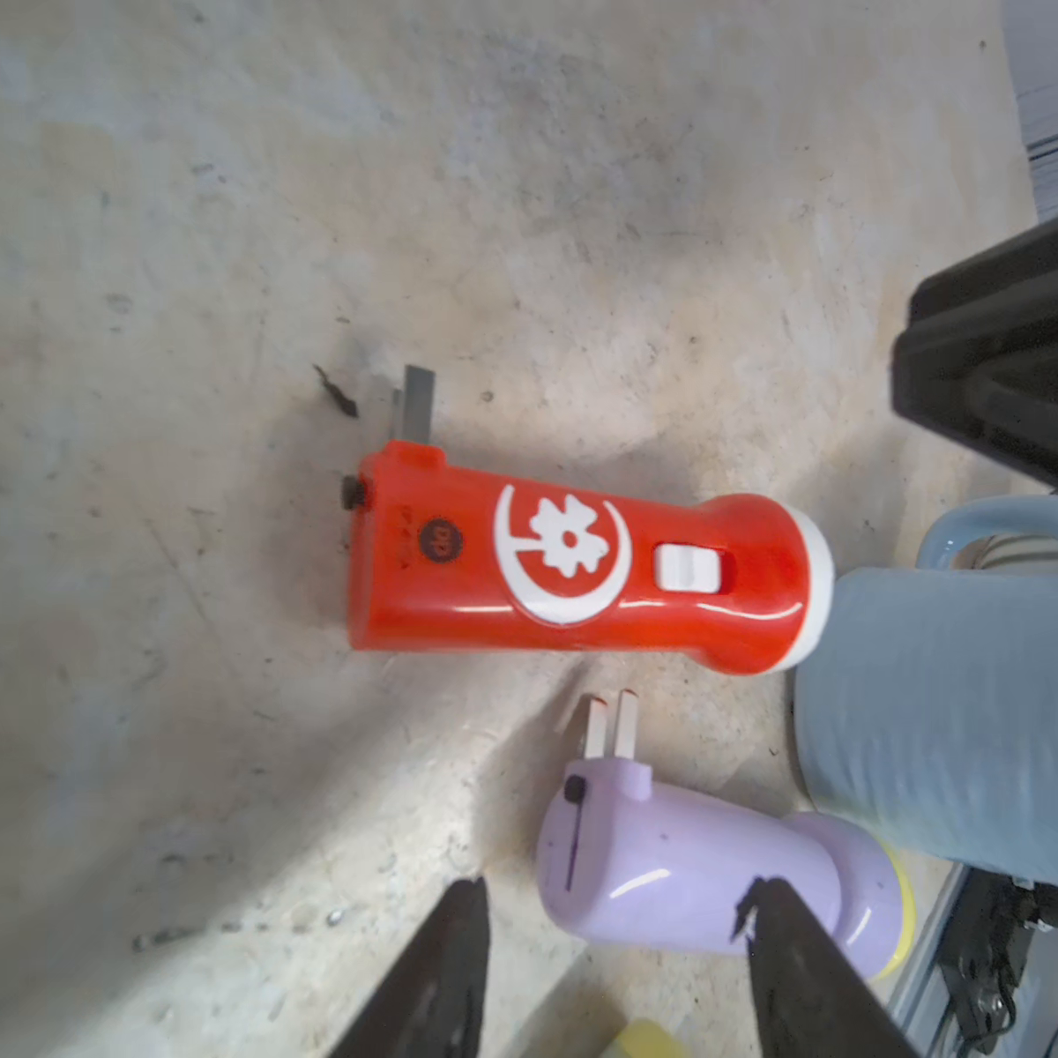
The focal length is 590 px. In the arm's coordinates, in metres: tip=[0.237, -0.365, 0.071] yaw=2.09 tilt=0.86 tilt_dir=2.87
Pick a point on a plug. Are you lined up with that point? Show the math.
Plug: pixel (418, 404)
Spot straight below the gripper: (456, 813)
Gap right in the image ≈ -0.015 m
Gap up in the image ≈ 0.084 m
Image right, in the arm's axes = (cos(yaw), sin(yaw)) = (cos(2.09), sin(2.09)) = (-0.496, 0.868)
Image up, in the arm's axes = (-sin(yaw), cos(yaw)) = (-0.868, -0.496)
Move = gap right × image right + gap up × image up = -0.015 × (-0.496, 0.868) + 0.084 × (-0.868, -0.496) = (-0.065, -0.055) m
New position = tip + move = (0.237, -0.365) + (-0.065, -0.055) = (0.172, -0.420) m
Distance to move = √((-0.065)² + (-0.055)²) = 0.085 m
Lined up (within 0.02 m)? 0.085 ≥ 0.02, so no
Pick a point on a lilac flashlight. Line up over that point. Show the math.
Lilac flashlight: pixel (689, 870)
Spot straight below the gripper: (456, 813)
Gap right in the image ≈ 0.042 m
Gap up in the image ≈ -0.013 m
Image right, in the arm's axes = (cos(yaw), sin(yaw)) = (cos(2.09), sin(2.09)) = (-0.496, 0.868)
Image up, in the arm's axes = (-sin(yaw), cos(yaw)) = (-0.868, -0.496)
Move = gap right × image right + gap up × image up = 0.042 × (-0.496, 0.868) + (-0.013) × (-0.868, -0.496) = (-0.010, 0.043) m
New position = tip + move = (0.237, -0.365) + (-0.010, 0.043) = (0.227, -0.322) m
Distance to move = √((-0.010)² + 0.043²) = 0.044 m
Lined up before the move (within 0.02 m)? 0.044 ≥ 0.02, so no
